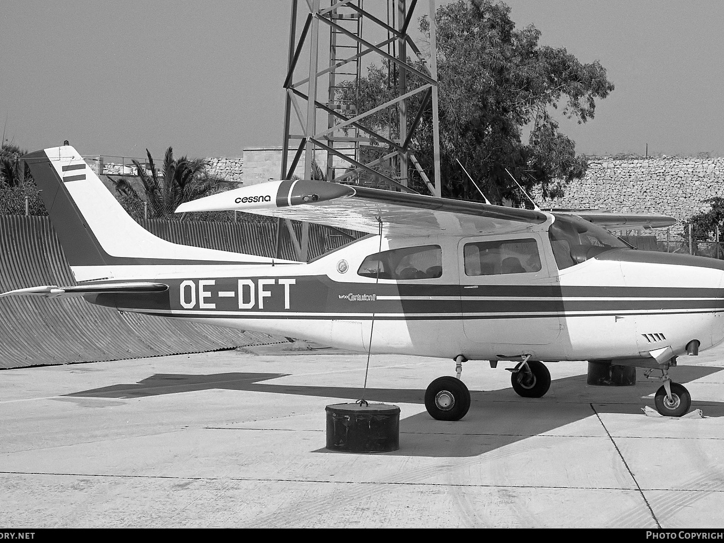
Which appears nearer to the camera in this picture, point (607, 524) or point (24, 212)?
point (607, 524)

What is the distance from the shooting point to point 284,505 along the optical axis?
5.92 m

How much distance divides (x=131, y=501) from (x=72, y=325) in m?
10.2

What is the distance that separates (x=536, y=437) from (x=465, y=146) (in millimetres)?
24118

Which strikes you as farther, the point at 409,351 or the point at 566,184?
the point at 566,184

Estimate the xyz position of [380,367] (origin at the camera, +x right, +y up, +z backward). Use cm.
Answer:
(33, -167, -1468)

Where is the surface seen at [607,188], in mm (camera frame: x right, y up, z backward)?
(17647, 5968, -60232)

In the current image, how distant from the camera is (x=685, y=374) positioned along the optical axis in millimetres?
13116

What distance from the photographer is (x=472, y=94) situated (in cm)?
3097

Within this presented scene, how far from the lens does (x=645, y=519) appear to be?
217 inches

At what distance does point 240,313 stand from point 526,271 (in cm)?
386

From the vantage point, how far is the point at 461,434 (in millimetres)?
8708

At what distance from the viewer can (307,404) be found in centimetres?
1078

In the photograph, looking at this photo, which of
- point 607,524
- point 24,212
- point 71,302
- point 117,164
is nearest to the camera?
point 607,524

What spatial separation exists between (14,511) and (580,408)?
270 inches

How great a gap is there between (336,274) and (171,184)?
24700 mm

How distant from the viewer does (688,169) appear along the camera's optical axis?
5920 cm

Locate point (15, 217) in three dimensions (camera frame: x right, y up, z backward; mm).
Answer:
(-6388, 1004, -15747)

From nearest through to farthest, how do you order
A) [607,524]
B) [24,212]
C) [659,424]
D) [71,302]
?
[607,524] → [659,424] → [71,302] → [24,212]

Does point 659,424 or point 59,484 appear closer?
point 59,484

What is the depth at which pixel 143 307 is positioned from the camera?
11623 millimetres

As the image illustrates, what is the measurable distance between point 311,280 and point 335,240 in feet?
35.6

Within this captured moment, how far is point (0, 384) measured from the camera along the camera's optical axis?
39.9 ft
